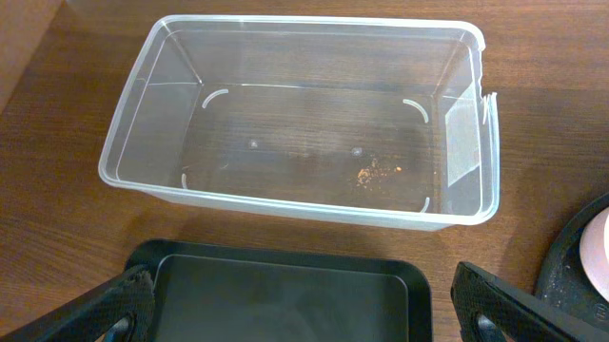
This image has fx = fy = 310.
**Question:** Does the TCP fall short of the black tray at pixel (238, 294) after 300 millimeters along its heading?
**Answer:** nope

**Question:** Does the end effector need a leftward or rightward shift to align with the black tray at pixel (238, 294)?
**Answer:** The side of the gripper that the black tray at pixel (238, 294) is on is the left.

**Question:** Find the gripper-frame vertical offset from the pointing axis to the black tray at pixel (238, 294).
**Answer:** In the gripper's own frame, the vertical correction needed to align with the black tray at pixel (238, 294) is 166 millimeters down.

